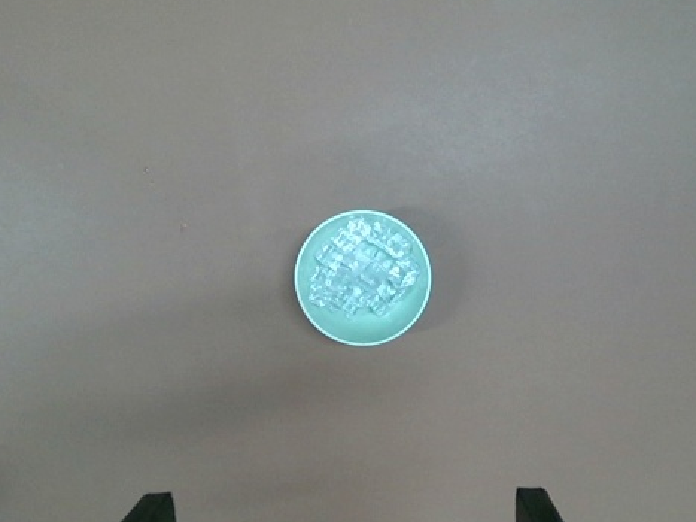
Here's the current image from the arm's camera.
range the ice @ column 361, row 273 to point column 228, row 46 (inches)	10.4
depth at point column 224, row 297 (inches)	24.8
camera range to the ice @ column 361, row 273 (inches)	23.3
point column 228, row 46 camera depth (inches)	23.5
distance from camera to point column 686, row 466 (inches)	24.2
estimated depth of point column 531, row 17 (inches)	22.6
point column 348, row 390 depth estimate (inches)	24.8
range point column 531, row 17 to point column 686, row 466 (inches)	20.3
